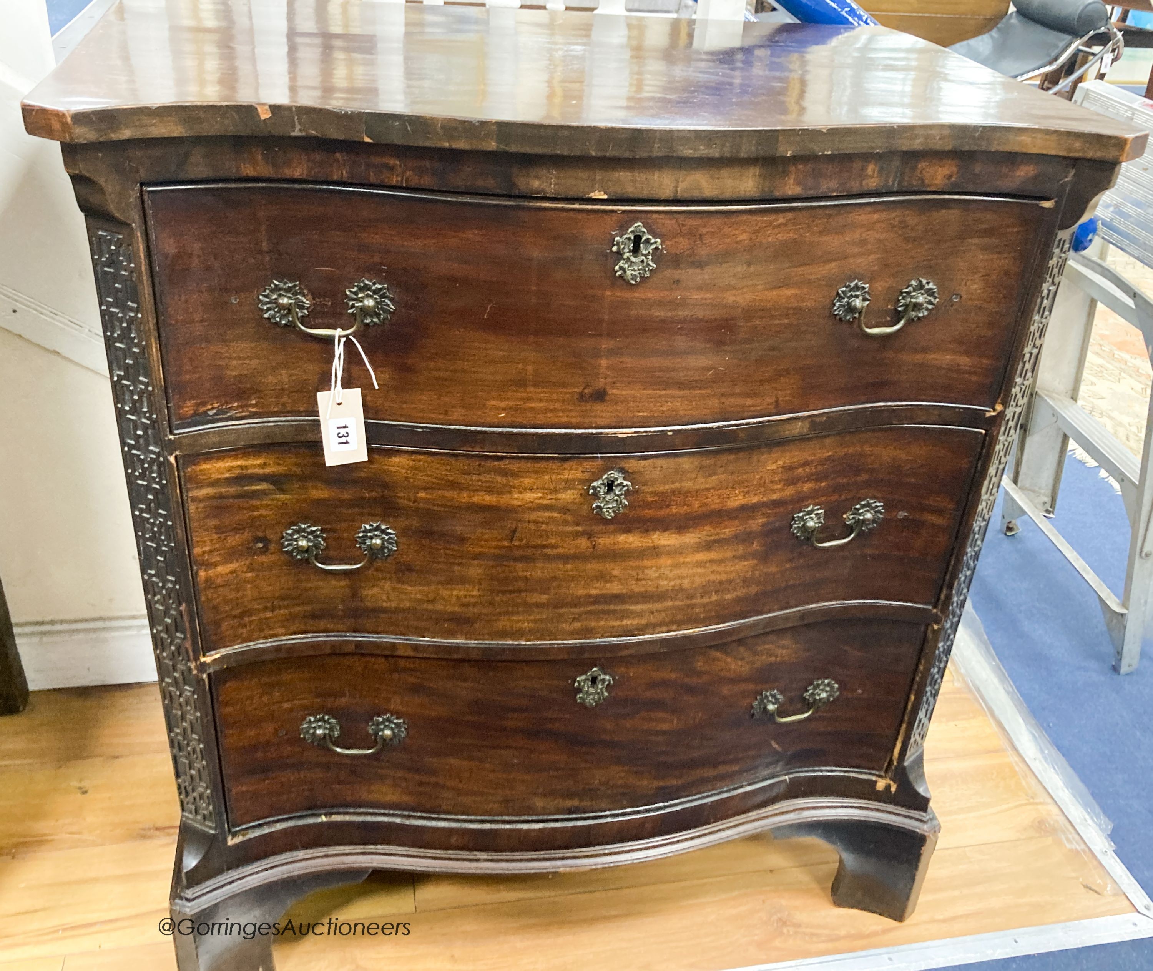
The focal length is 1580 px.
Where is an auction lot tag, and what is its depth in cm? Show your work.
Pixel: (343, 427)
Edge pixels: (341, 389), (347, 464)
Span in pixels = √((347 - 341)² + (464 - 389)²) = 75 px
Real span ≈ 6.3 cm
Distance from the camera = focal length · real span / span in pixels = 1580 · 6.3 / 75 = 132.7 cm
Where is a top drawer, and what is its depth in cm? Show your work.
Pixel: (575, 315)
Edge pixels: (160, 301), (1018, 308)
Span in pixels = √((1018 - 160)² + (308 - 301)²) = 858 px
Real span ≈ 70.6 cm
Distance from the camera = focal length · real span / span in pixels = 1580 · 70.6 / 858 = 130.0 cm
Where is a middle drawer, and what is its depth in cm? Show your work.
Pixel: (567, 535)
Edge pixels: (193, 558), (959, 518)
Span in pixels = √((959 - 193)² + (558 - 518)²) = 767 px
Real span ≈ 68.8 cm
Distance from the camera = focal length · real span / span in pixels = 1580 · 68.8 / 767 = 141.7 cm
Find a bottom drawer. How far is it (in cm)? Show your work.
Pixel: (558, 723)
Edge pixels: (224, 752), (904, 700)
Span in pixels = √((904 - 224)² + (752 - 700)²) = 682 px
Real span ≈ 66.4 cm
Distance from the camera = focal length · real span / span in pixels = 1580 · 66.4 / 682 = 153.8 cm
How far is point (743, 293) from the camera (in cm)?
131.1
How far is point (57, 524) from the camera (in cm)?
189.3
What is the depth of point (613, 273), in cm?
127.7
